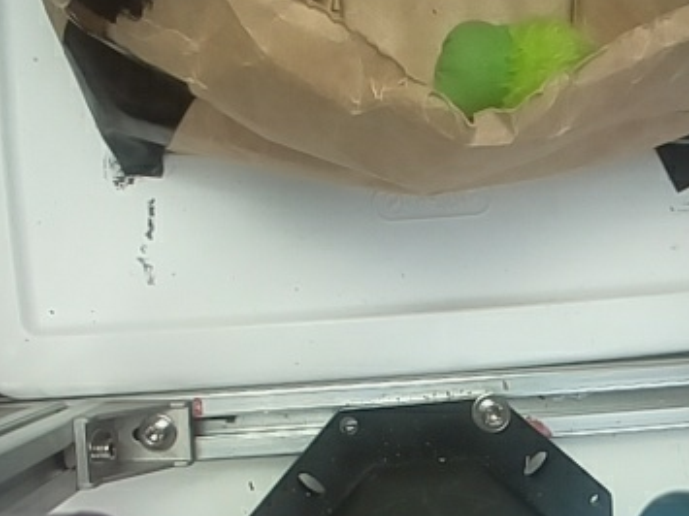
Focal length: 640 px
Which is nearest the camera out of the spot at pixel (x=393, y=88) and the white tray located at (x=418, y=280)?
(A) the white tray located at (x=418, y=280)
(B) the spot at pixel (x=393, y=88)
B
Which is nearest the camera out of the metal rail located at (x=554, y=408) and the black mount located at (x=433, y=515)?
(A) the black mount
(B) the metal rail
A
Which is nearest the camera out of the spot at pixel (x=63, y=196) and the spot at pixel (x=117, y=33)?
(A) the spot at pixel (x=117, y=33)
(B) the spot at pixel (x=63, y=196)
A
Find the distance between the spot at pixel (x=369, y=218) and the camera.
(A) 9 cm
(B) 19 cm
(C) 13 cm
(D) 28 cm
D
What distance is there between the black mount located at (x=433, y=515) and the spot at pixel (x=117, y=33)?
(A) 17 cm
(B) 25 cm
A
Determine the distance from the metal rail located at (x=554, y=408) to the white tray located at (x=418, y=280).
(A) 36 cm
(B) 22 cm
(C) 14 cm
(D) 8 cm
D
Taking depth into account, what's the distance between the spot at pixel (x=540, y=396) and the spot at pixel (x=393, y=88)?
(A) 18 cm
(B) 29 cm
A
